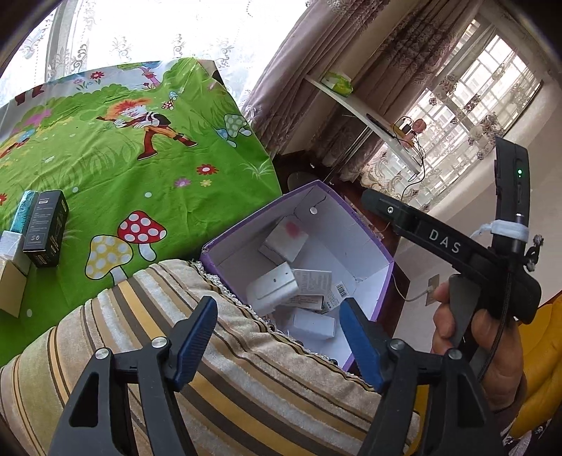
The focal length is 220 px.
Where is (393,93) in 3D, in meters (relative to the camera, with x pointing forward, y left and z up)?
(1.024, -0.769, 0.986)

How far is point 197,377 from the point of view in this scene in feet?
0.339

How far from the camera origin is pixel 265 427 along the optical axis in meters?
0.089

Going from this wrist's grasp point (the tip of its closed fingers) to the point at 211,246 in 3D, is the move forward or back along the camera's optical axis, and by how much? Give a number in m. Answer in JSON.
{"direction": "forward", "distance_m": 0.120}

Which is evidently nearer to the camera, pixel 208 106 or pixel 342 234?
pixel 208 106

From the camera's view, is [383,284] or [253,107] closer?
[383,284]

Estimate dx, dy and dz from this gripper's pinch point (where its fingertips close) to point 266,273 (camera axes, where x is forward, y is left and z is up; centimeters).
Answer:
(25.7, 1.8, -2.0)

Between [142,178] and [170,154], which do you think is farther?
[170,154]

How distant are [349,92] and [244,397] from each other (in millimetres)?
1160

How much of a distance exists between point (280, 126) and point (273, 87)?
26.8 cm

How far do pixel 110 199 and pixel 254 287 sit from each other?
26.2 centimetres

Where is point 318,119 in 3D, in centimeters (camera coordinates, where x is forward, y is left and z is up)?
(133.5, -29.4, 87.1)

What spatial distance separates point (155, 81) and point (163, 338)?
64.2cm

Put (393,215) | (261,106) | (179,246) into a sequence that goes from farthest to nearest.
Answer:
(261,106) > (179,246) > (393,215)

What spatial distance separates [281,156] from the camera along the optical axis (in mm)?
1436

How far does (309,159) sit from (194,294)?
1.723 meters

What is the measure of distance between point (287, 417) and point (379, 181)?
175.7cm

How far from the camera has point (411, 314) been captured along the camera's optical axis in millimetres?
1049

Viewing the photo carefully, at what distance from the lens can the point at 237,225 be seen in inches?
11.17

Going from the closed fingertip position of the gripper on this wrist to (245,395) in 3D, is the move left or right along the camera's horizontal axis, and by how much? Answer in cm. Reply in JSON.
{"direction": "left", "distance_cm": 1.8}

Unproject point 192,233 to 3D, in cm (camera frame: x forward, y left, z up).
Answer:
(25.5, 10.5, 1.1)

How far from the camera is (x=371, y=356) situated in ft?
0.230

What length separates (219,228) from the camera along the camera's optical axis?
27.8cm

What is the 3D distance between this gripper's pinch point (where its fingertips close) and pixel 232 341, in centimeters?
4.5

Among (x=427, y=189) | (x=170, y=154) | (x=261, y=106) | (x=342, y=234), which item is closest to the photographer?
(x=170, y=154)

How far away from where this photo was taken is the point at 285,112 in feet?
3.147

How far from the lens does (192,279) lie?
18.6cm
